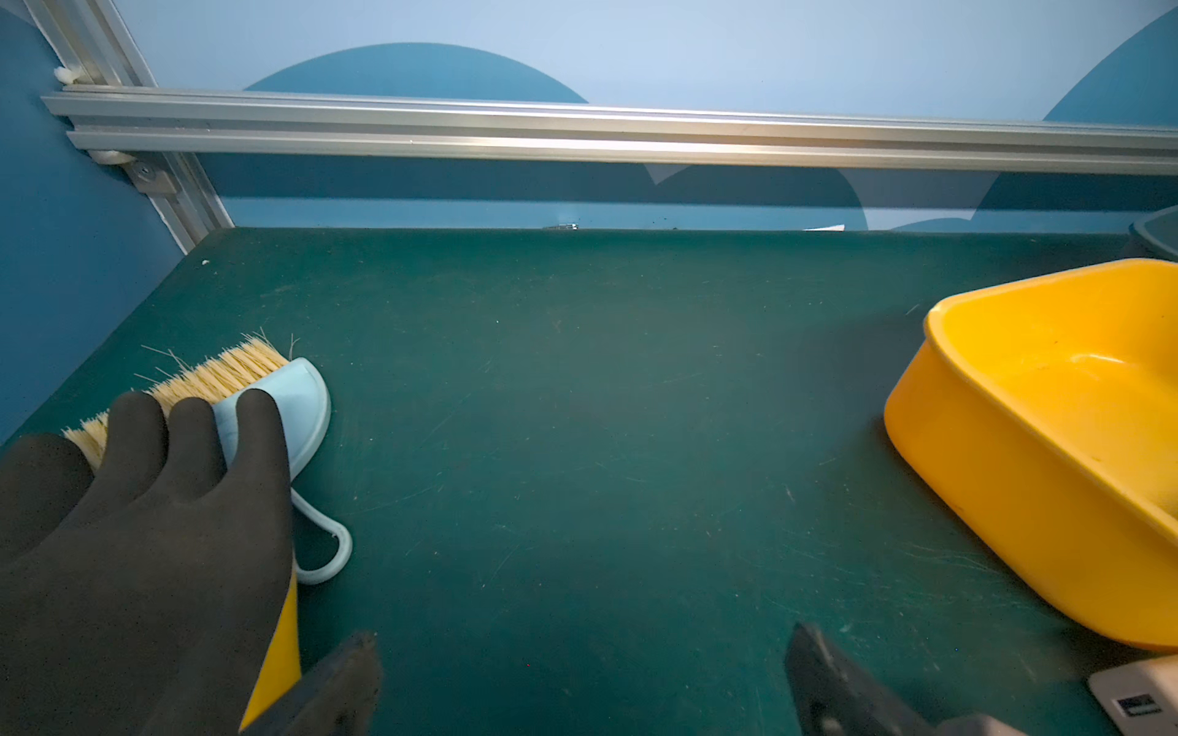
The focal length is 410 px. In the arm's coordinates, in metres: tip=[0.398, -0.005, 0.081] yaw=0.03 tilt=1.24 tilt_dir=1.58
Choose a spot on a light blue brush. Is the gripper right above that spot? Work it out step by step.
Light blue brush: pixel (299, 394)
Going straight down, the gripper lands at: (572, 690)
Offset right in the image ≈ -0.140 m
Offset up in the image ≈ 0.113 m
Image right, in the arm's axes = (cos(yaw), sin(yaw)) = (cos(0.03), sin(0.03)) = (1.000, 0.030)
Image up, in the arm's axes = (-sin(yaw), cos(yaw)) = (-0.030, 1.000)
Move = offset right * image right + offset up * image up = -0.140 * (1.000, 0.030) + 0.113 * (-0.030, 1.000) = (-0.143, 0.109) m
New position = tip + move = (0.398, -0.005) + (-0.143, 0.109) = (0.255, 0.104) m
Distance to move = sqrt((-0.143)^2 + 0.109^2) = 0.180 m
Lined up (within 0.02 m)? 0.180 >= 0.02, so no
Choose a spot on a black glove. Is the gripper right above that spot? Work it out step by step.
Black glove: pixel (139, 541)
Going straight down, the gripper lands at: (572, 690)
Offset right in the image ≈ -0.149 m
Offset up in the image ≈ 0.033 m
Image right, in the arm's axes = (cos(yaw), sin(yaw)) = (cos(0.03), sin(0.03)) = (1.000, 0.030)
Image up, in the arm's axes = (-sin(yaw), cos(yaw)) = (-0.030, 1.000)
Move = offset right * image right + offset up * image up = -0.149 * (1.000, 0.030) + 0.033 * (-0.030, 1.000) = (-0.150, 0.029) m
New position = tip + move = (0.398, -0.005) + (-0.150, 0.029) = (0.248, 0.024) m
Distance to move = sqrt((-0.150)^2 + 0.029^2) = 0.153 m
Lined up (within 0.02 m)? 0.153 >= 0.02, so no
